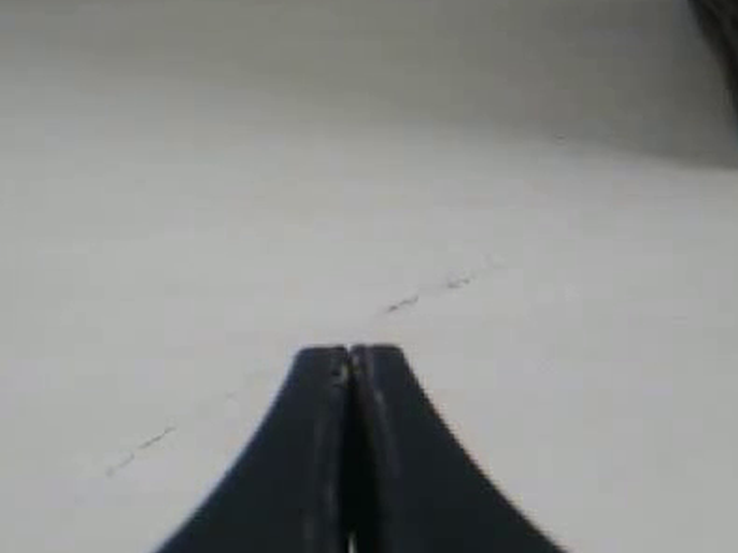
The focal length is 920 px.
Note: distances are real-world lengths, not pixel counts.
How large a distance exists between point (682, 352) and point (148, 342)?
20.9 centimetres

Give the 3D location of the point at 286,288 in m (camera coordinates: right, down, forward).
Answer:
(-0.035, 0.005, 0.397)

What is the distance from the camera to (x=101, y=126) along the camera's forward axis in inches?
19.99

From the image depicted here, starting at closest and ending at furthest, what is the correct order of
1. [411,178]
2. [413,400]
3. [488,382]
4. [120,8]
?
[413,400]
[488,382]
[411,178]
[120,8]

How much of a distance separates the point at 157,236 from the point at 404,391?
0.34m

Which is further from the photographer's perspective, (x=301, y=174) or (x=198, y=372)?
(x=301, y=174)

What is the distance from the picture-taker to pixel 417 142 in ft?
1.57

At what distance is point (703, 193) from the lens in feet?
1.43

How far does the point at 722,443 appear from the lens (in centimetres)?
32.9

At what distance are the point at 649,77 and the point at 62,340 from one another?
34.6 centimetres

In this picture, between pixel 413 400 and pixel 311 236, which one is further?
pixel 311 236

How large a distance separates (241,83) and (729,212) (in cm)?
27.9

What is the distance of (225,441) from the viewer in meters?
0.34

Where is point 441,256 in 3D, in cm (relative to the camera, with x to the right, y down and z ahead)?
(3.2, -0.9, 40.8)

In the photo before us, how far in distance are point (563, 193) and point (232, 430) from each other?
0.646 ft

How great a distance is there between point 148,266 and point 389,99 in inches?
7.03

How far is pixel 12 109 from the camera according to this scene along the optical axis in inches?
20.76

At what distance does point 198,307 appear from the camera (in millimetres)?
392

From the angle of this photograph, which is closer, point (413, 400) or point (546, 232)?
point (413, 400)

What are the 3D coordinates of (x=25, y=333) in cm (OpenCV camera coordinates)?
(-14.3, 2.3, 38.5)

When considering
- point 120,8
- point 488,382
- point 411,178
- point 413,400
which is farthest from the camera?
point 120,8

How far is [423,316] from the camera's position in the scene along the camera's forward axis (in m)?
0.38

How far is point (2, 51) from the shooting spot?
0.58 meters
